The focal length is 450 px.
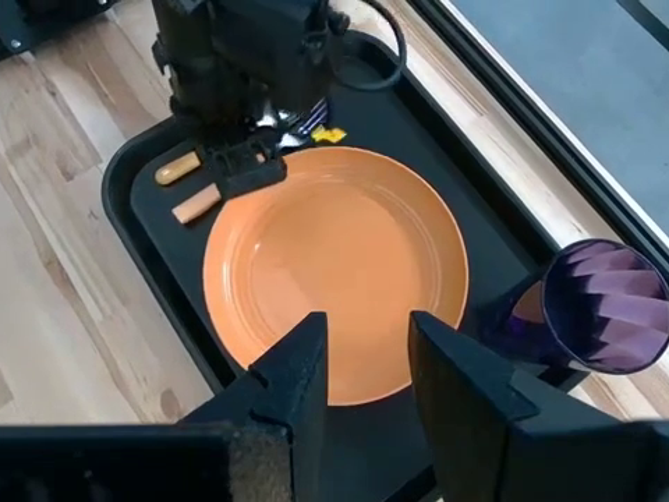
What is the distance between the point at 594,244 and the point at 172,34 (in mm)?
316

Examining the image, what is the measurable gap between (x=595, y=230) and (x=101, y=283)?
1.706ft

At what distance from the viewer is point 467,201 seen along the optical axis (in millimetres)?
488

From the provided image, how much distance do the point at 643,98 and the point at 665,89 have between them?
0.092 m

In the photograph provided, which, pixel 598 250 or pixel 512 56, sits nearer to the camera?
pixel 598 250

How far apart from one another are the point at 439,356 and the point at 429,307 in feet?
1.215

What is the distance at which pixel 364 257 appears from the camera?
1.517 feet

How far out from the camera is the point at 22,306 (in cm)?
44.2

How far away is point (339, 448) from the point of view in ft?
1.362

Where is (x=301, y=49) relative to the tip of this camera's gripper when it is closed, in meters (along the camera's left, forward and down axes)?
(0.029, 0.149, -0.134)

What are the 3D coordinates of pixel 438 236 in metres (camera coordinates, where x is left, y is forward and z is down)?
(-0.104, 0.453, -0.015)

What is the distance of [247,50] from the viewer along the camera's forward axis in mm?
270

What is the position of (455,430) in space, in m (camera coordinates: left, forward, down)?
(-0.021, 0.077, 0.031)

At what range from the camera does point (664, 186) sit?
1449 millimetres

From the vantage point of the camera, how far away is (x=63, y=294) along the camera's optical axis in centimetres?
44.7

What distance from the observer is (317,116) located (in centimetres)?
48.4

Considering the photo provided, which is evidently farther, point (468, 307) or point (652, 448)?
point (468, 307)

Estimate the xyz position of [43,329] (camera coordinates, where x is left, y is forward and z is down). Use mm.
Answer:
(285, 437, 77)

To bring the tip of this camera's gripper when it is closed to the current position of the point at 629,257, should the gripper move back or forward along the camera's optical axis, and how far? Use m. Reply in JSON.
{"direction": "forward", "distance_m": 0.201}

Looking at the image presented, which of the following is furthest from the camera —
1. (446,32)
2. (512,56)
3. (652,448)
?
(512,56)

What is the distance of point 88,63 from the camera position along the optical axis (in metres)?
0.520

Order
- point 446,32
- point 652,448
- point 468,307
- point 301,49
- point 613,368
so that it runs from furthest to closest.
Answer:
point 446,32 → point 468,307 → point 613,368 → point 301,49 → point 652,448

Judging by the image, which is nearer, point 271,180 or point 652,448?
point 652,448

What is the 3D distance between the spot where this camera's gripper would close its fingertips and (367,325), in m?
0.337

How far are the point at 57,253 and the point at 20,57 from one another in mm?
249

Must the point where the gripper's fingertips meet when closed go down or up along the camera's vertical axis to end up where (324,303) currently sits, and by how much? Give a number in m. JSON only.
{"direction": "down", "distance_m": 0.033}

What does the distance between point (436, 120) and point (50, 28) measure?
1.477ft
